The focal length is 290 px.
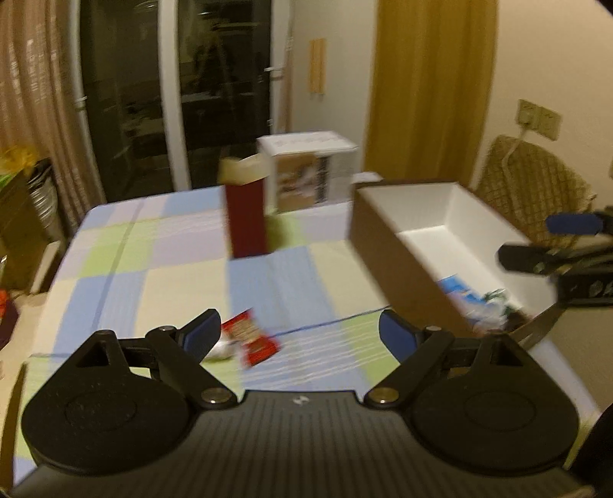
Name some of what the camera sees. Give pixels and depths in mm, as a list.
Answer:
- tall dark red paper box [247, 215]: 433 mm
- red snack packet [253, 342]: 326 mm
- white carton [312, 176]: 577 mm

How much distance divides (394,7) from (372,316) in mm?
745

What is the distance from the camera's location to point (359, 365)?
0.324 m

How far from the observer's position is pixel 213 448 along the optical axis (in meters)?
0.042

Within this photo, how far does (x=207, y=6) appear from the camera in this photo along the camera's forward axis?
3.879ft

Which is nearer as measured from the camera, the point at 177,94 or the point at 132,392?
the point at 132,392

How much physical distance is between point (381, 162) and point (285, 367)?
2.190 feet

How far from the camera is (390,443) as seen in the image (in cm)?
4.4

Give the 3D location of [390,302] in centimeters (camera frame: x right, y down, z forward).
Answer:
(13.0, 8.5, 39.0)

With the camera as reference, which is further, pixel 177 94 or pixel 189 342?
pixel 177 94

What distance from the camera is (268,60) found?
4.813ft

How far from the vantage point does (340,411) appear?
5.5cm

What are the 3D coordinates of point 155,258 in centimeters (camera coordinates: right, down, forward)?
(-26.2, 2.8, 47.0)

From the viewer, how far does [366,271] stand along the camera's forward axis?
1.514ft

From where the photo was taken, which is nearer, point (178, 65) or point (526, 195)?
point (526, 195)

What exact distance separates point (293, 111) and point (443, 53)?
2.722ft

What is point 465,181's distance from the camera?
957 millimetres

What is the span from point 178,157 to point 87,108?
28.42 inches
